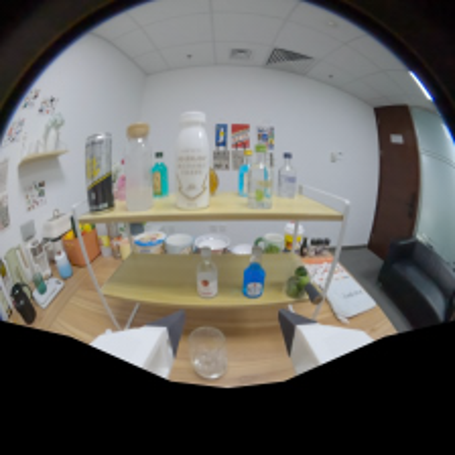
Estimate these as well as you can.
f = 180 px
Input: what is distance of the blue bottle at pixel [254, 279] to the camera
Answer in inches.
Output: ~12 inches
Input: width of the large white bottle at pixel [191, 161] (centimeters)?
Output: ~4 centimeters
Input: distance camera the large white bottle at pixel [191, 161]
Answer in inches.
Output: ~9 inches
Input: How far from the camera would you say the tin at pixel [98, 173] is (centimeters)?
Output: ~23 centimeters
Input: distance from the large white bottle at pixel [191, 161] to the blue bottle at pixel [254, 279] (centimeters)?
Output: ~22 centimeters
